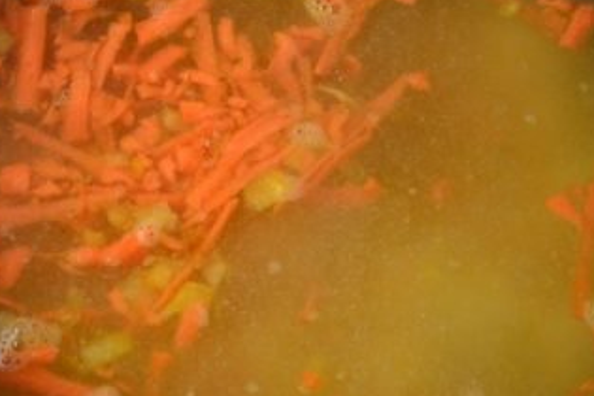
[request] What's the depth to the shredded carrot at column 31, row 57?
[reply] 514 millimeters
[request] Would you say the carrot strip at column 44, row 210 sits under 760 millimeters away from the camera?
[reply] Yes
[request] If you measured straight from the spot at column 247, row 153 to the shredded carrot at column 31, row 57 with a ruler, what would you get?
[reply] 53 millimeters
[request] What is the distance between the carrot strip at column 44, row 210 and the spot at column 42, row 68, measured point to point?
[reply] 35 millimeters
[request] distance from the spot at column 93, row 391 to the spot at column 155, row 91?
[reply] 70 millimeters
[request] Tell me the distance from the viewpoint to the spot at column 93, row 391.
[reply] 477 millimeters
